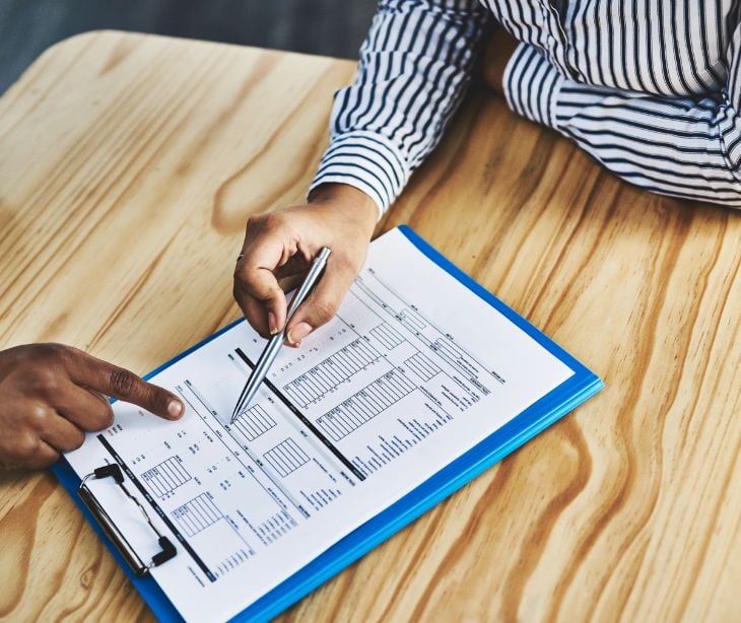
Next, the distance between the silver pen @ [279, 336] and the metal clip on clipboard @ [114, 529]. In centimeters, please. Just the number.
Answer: 18.6
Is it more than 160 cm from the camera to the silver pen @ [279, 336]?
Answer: No.
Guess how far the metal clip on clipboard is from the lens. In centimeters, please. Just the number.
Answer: 83.4
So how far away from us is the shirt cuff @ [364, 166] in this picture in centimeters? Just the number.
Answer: 103.1
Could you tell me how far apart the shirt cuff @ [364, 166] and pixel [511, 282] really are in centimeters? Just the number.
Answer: 16.3
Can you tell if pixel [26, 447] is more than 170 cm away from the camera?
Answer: No.
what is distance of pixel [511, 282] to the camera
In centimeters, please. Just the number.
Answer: 96.4
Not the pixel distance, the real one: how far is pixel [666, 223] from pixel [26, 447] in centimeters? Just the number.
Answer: 51.3
